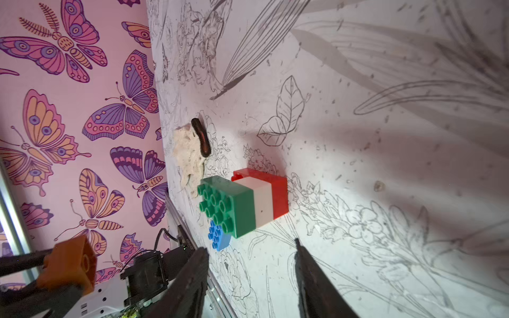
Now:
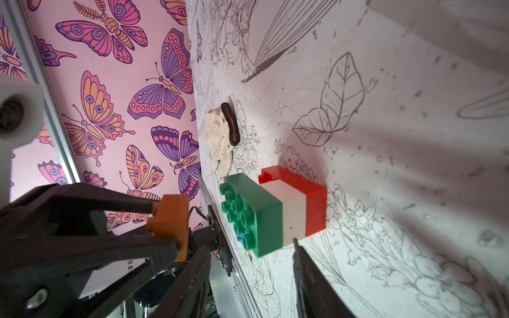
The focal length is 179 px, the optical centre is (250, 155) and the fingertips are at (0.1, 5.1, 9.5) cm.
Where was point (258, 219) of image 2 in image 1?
[234, 204]
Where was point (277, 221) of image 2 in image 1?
[250, 206]
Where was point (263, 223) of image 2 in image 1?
[239, 207]
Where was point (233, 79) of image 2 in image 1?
[202, 97]
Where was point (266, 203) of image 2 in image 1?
[240, 191]
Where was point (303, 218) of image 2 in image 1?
[270, 203]
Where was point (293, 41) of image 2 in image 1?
[252, 66]
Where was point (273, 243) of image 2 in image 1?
[248, 225]
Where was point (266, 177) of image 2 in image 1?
[238, 176]
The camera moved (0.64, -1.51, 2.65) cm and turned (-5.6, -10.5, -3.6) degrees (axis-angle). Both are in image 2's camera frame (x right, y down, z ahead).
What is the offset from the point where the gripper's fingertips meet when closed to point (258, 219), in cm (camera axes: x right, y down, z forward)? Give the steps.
In image 1: (234, 204)
Lens distortion: small
With the camera's turn undone = (234, 204) rotated by (5.6, 10.5, 3.6) degrees = (264, 186)
Parallax in y = 186 - 219 = -33 px
Pixels from centre = 186 - 155 = 31 px
Depth = (focal length * move down - pixels from centre * move ahead) / parallax = (179 * (-1.51) - 31 * 2.65) / (-33) = (-270.29 - 82.15) / (-33) = -352.44 / (-33) = 10.7 cm
Right of the camera ~ 0.5 cm
Down from the camera ~ 3.6 cm
From the fingertips = (right, down, depth) - fingertips = (0.5, 3.6, 10.7) - (0.1, 5.1, 9.5) = (0.4, -1.5, 1.2) cm
Between the fingers? no
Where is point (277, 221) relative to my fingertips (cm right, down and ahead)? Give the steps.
In image 1: (250, 206)
Lens distortion: small
With the camera's turn undone = (250, 206) rotated by (5.6, 10.5, 3.6) degrees = (280, 189)
Parallax in y = 189 - 221 = -32 px
Pixels from centre = 189 - 155 = 34 px
Depth = (focal length * move down - pixels from centre * move ahead) / parallax = (179 * (-1.51) - 34 * 2.65) / (-32) = (-270.29 - 90.1) / (-32) = -360.39 / (-32) = 11.3 cm
Right of the camera ~ 1.7 cm
Down from the camera ~ 3.9 cm
From the fingertips = (right, down, depth) - fingertips = (1.7, 3.9, 11.3) - (0.1, 5.1, 9.5) = (1.6, -1.2, 1.8) cm
Between the fingers? no
